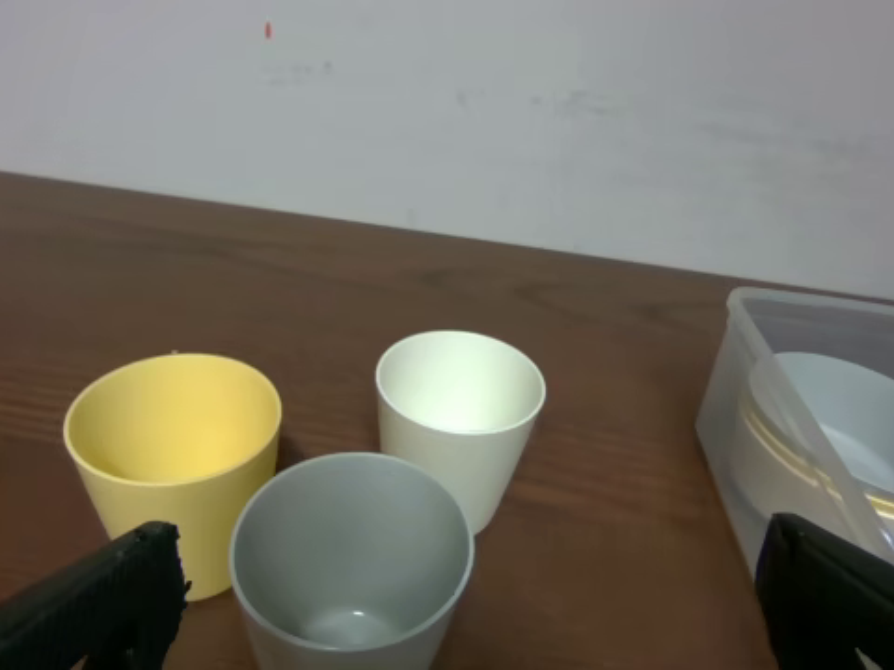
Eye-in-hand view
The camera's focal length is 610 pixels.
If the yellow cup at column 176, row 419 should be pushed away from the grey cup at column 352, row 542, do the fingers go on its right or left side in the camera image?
right
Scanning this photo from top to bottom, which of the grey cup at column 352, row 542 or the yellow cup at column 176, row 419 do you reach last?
the grey cup
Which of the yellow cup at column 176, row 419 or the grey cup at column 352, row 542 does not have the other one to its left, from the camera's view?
the yellow cup
